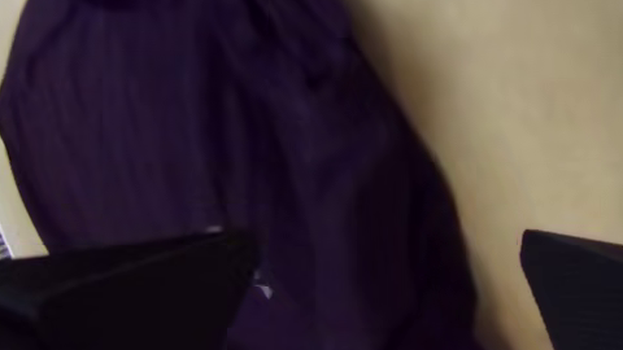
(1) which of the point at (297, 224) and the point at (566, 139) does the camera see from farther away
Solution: The point at (297, 224)
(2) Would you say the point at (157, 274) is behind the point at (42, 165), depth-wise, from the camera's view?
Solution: No
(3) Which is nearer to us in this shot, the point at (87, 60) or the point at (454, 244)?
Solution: The point at (454, 244)
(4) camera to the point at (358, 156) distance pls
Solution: 194 mm
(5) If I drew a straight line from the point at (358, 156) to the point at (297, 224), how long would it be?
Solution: 77 mm
